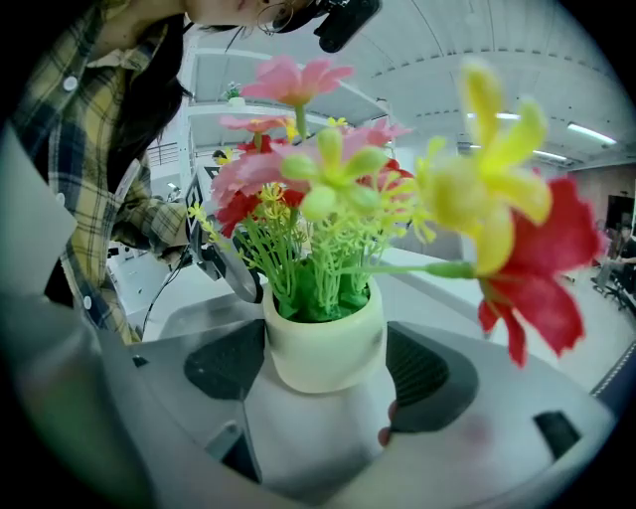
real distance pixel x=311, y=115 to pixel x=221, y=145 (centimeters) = 83.3
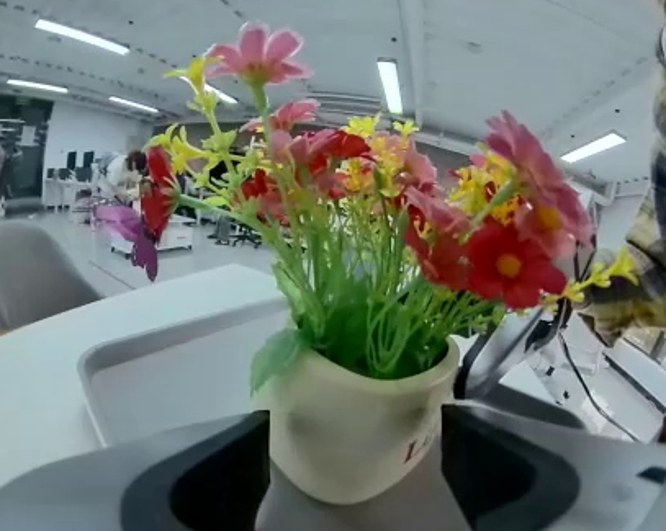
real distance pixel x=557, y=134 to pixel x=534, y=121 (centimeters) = 38.0
